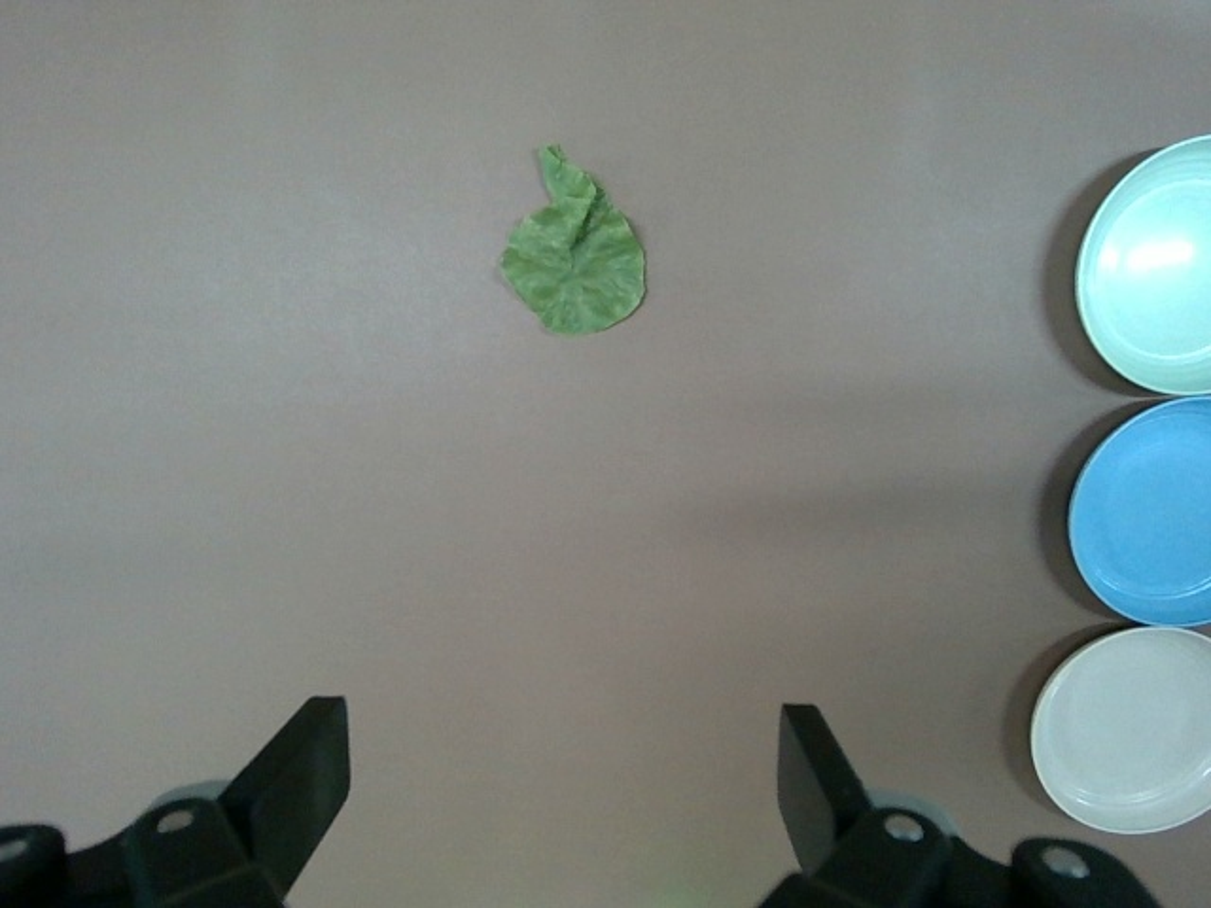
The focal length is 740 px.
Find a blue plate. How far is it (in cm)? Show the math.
Pixel: (1141, 496)
Edges: (1140, 415), (1140, 621)
Span in pixels = 621 - 415 = 206 px
True span ≈ 17.6 cm
Distance from the camera = focal length × true span / span in pixels = 740 × 17.6 / 206 = 63.2 cm
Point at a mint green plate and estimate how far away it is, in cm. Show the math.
Pixel: (1145, 250)
Edges: (1143, 161), (1143, 386)
Span in pixels = 386 - 161 = 225 px
True span ≈ 17.4 cm
Distance from the camera = focal length × true span / span in pixels = 740 × 17.4 / 225 = 57.2 cm
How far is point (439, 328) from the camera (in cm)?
60.2
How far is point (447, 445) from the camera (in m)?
0.618
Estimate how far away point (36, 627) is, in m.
0.646
